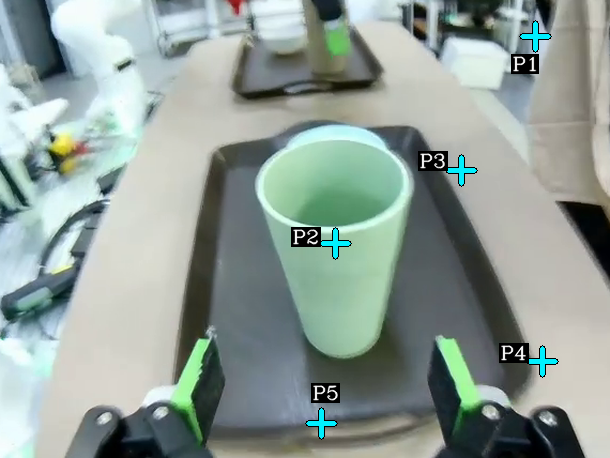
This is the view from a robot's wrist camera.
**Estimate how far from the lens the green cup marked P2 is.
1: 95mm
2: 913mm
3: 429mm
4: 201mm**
4

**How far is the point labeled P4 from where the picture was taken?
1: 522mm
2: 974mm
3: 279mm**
3

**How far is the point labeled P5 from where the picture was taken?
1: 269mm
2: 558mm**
1

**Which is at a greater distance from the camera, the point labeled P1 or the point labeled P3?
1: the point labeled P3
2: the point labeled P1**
2

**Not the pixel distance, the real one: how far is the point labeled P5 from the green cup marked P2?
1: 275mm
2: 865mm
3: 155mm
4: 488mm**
3

